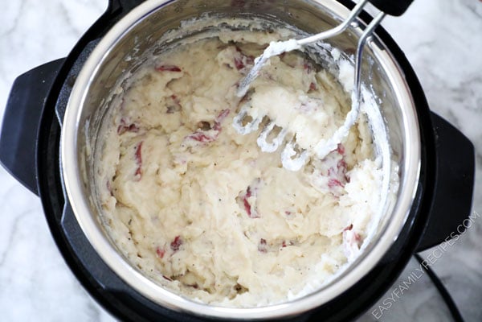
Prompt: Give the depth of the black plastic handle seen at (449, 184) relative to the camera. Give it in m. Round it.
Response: Around 0.61m

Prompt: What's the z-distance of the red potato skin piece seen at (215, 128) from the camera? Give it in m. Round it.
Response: Around 0.65m

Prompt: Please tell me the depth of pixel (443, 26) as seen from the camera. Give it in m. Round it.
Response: Around 0.73m

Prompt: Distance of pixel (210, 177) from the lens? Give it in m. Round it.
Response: Around 0.64m

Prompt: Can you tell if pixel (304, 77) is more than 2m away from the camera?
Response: No

